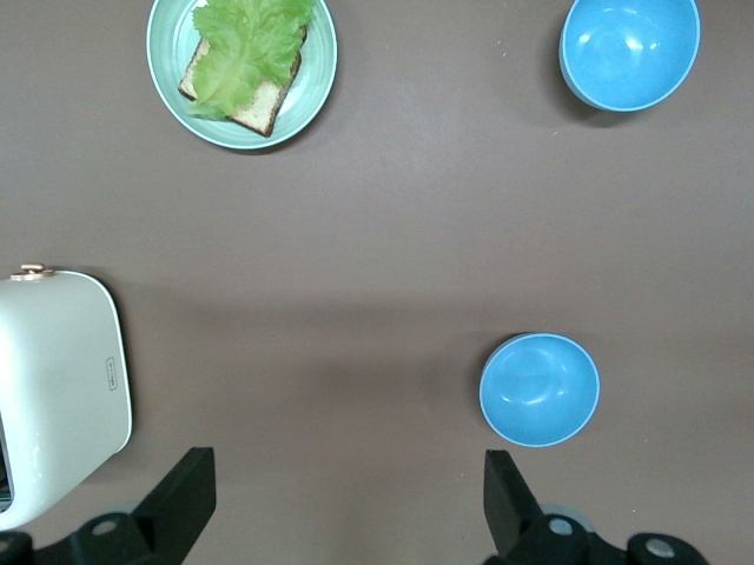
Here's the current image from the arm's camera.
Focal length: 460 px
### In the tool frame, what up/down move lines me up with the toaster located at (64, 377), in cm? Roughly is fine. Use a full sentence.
The gripper's vertical error to the toaster located at (64, 377), expressed in its own frame, is 5 cm down.

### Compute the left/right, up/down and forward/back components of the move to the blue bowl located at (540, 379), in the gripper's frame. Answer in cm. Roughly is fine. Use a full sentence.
The fingertips will meet the blue bowl located at (540, 379) after a gripper-frame move of 20 cm to the right, 8 cm down and 38 cm forward.

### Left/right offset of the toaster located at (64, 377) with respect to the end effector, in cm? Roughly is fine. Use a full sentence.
I need to move sideways to line up with the toaster located at (64, 377), and the move is 30 cm to the left.

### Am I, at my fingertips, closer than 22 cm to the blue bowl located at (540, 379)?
no

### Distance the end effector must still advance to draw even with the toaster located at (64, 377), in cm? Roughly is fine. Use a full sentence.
The remaining forward travel before the fingers are even with the toaster located at (64, 377) is 27 cm.

